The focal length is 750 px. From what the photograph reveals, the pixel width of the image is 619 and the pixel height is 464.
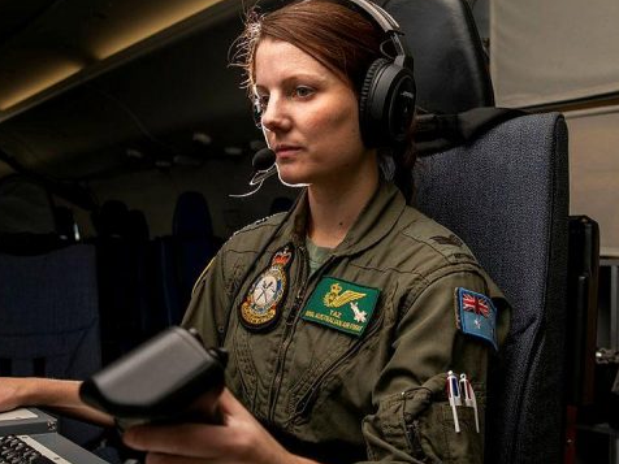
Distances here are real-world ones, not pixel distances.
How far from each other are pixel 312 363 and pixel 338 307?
0.09m

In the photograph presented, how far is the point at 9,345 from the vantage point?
2.43 m

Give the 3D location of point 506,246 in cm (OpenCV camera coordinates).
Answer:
(30, 2, 115)

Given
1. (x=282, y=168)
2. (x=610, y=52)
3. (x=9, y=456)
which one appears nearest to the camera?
(x=9, y=456)

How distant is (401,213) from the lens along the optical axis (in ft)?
3.85

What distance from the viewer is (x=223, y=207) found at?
5.75 m

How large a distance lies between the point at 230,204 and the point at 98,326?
10.2 ft

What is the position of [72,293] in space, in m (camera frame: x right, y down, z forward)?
(-0.81, 0.21, 2.57)

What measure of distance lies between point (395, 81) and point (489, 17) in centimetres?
198

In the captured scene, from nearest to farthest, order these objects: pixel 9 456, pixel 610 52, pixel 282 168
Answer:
pixel 9 456, pixel 282 168, pixel 610 52

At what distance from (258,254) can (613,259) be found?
5.01 feet

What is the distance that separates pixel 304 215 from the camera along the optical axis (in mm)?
1261

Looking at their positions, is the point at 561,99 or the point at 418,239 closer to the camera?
the point at 418,239

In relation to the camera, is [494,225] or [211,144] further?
[211,144]

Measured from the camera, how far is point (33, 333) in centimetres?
247

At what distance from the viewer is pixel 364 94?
3.68ft

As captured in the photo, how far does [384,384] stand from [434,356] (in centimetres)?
8

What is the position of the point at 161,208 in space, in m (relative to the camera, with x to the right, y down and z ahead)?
(-1.33, -0.21, 6.82)

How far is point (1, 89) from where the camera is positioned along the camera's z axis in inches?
317

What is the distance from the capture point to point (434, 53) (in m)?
1.32

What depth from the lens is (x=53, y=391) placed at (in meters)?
1.28

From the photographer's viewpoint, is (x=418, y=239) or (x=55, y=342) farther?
(x=55, y=342)

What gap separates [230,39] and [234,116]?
28.1 inches
